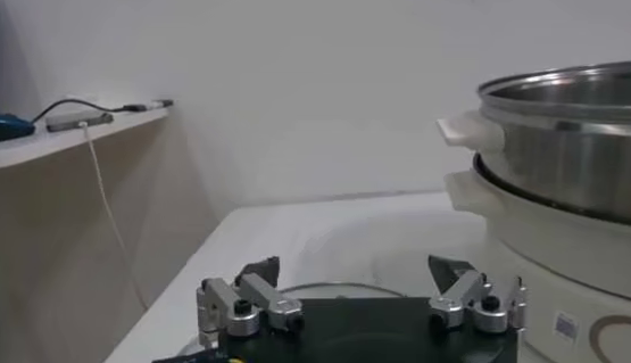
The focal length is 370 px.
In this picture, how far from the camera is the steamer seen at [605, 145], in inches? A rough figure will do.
It's 8 inches away.
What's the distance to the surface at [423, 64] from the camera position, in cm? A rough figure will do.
Somewhere near 62 centimeters.
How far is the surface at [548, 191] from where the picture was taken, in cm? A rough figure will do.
That's 26 centimeters.
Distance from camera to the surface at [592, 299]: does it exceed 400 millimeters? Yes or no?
No.
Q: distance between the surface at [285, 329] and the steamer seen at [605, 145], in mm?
I'd say 212 millimeters.
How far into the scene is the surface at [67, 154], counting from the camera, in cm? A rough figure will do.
Roughly 78 centimeters from the viewpoint.
